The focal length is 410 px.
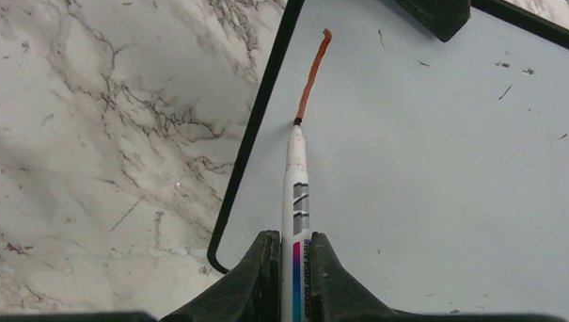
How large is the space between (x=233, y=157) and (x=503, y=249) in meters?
0.196

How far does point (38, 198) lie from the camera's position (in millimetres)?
276

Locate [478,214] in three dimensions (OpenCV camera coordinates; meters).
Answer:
(0.108, 0.030, 0.219)

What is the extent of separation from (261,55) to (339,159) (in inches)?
6.51

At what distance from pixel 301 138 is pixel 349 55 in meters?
0.042

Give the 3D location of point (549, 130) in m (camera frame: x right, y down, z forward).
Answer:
(0.124, -0.014, 0.182)

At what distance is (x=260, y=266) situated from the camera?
104 mm

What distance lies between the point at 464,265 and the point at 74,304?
252 millimetres

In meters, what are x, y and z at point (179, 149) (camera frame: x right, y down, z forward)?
(-0.077, -0.008, 0.305)

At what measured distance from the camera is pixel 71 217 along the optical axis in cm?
27.7

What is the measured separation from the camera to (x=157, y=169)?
0.298m

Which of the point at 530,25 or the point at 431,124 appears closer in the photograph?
the point at 530,25

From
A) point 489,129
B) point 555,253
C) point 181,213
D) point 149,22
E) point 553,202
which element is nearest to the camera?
point 489,129

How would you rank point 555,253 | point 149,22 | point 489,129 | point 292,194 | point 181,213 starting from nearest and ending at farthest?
point 292,194, point 489,129, point 555,253, point 181,213, point 149,22

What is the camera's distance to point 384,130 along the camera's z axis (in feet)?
0.626

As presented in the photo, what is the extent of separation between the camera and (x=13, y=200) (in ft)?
0.893

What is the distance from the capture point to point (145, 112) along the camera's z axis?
0.305 meters

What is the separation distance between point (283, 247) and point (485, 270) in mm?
175

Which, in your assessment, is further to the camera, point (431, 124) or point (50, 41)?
point (50, 41)

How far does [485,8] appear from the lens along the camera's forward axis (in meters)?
0.153

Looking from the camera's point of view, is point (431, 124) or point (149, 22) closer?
point (431, 124)

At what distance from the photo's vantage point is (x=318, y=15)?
0.528 ft

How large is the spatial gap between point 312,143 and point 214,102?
14.2 cm
